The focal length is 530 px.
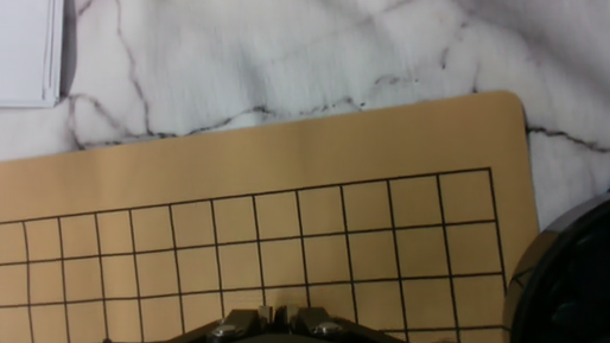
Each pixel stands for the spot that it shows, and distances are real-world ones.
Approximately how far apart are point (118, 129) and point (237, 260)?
0.313 feet

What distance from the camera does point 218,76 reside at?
0.27 m

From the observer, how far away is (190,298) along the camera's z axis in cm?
27.7

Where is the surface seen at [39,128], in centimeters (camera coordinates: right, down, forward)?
(-14.8, -2.4, 29.6)

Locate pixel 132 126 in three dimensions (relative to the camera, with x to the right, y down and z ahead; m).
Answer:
(-0.092, -0.024, 0.283)

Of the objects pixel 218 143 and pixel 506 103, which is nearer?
pixel 506 103

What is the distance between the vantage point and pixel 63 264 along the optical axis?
29.2cm

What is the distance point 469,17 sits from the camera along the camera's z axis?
0.25 meters

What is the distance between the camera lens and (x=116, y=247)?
0.936ft

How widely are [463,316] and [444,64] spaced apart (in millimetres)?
116

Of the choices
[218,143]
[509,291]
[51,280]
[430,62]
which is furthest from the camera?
[51,280]

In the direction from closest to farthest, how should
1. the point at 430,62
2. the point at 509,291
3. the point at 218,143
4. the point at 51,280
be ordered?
the point at 509,291, the point at 430,62, the point at 218,143, the point at 51,280

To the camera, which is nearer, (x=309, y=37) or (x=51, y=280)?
(x=309, y=37)

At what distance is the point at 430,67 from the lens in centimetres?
25.2

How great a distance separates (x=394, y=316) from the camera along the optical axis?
25.4cm

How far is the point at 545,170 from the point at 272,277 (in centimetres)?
13.6

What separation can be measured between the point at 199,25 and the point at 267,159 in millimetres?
79

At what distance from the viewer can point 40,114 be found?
29.6 centimetres

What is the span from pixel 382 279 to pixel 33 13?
9.44 inches

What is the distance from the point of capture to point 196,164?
0.28m

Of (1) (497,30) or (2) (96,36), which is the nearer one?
(1) (497,30)

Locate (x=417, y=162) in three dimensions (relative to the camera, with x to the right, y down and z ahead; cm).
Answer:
(5.2, -0.4, 25.3)

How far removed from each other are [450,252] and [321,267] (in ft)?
0.20
